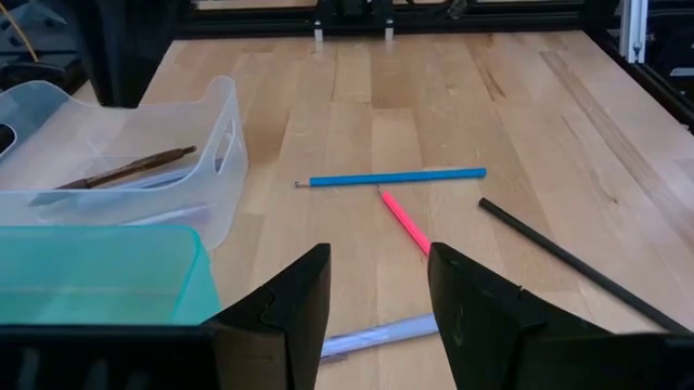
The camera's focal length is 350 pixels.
Query: Is the blue pen near (468, 172) on the gripper's right or left side?
Result: right
Query: Where does the pink-red stick sit laterally compared with the fingertips, in millimeters?
Result: 43mm to the right
Query: How much more must the gripper move forward for its fingers to be level with the pink-red stick, in millimeters?
Result: 147mm
